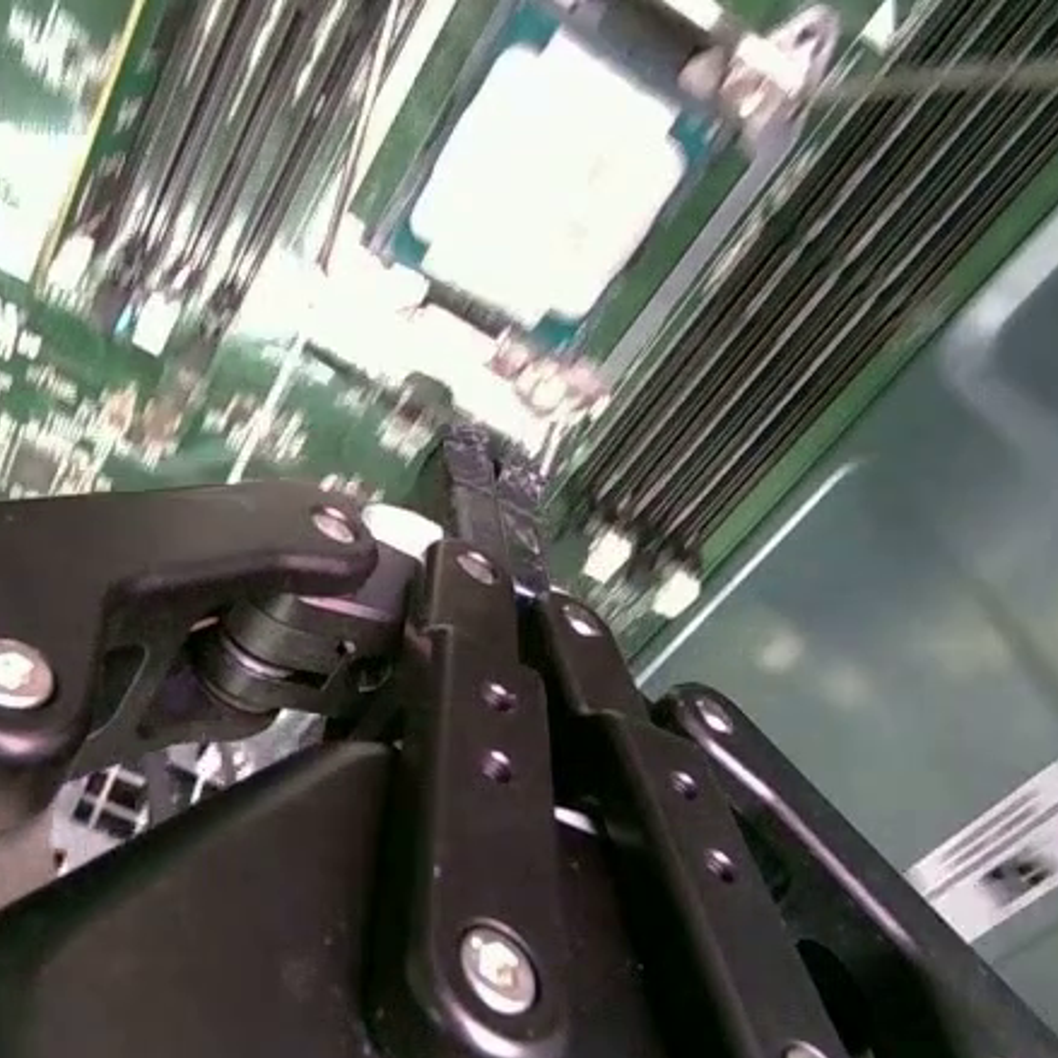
### If the robot pushed the cpu sideways toward the thin lever, would it push to the left or right, as seen by the camera?
Right.

### Scanning the image right to left, which of the thin lever or the cpu would the arm reach last?
The cpu.

